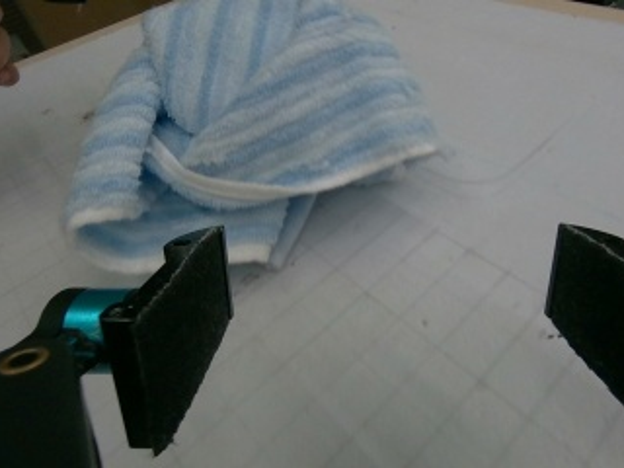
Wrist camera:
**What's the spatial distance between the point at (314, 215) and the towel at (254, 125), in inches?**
Between the point at (314, 215) and the towel at (254, 125), the distance is 2.4 inches.

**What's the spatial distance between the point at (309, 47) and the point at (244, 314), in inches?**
Between the point at (309, 47) and the point at (244, 314), the distance is 4.6 inches.

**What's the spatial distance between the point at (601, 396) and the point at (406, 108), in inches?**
Between the point at (601, 396) and the point at (406, 108), the distance is 5.0 inches.

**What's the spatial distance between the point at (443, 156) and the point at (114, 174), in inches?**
Between the point at (443, 156) and the point at (114, 174), the distance is 6.6 inches.

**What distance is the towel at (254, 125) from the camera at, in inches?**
The distance between the lens and the towel at (254, 125) is 7.1 inches.

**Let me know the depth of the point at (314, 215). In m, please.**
The point at (314, 215) lies at roughly 0.223 meters from the camera.

